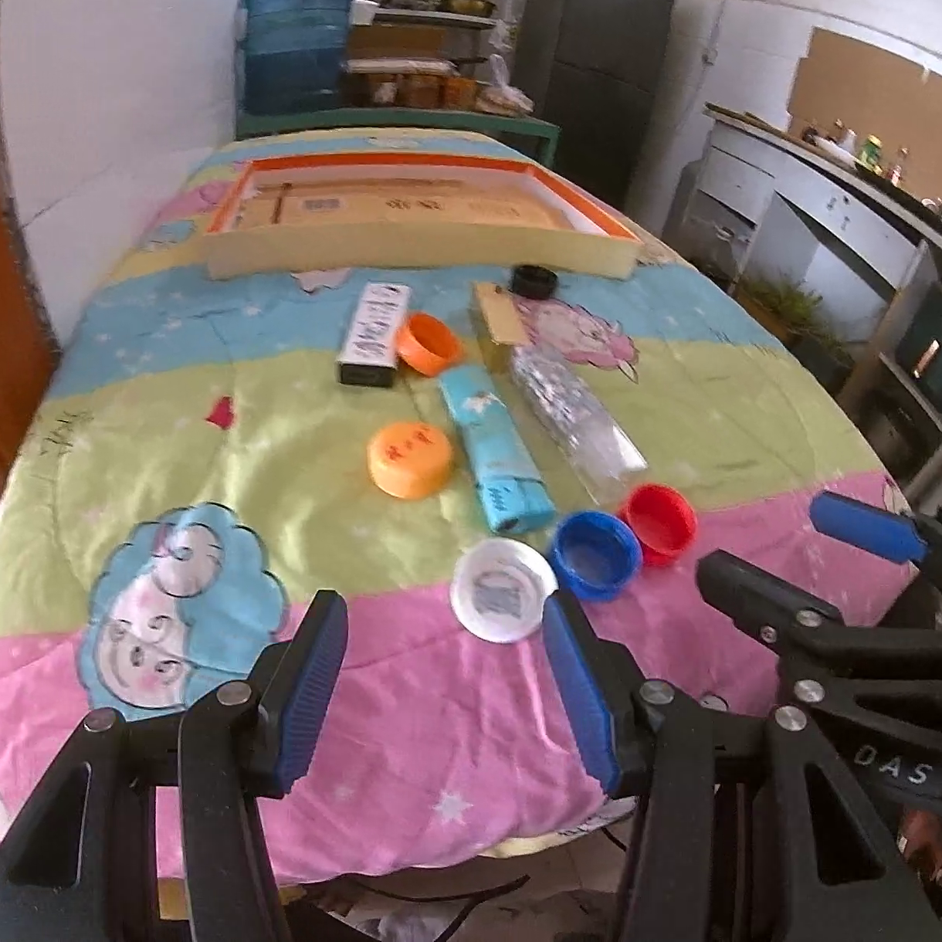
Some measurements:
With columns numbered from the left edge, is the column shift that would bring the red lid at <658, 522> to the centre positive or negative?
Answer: negative
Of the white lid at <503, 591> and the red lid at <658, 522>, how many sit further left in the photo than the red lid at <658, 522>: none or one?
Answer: one
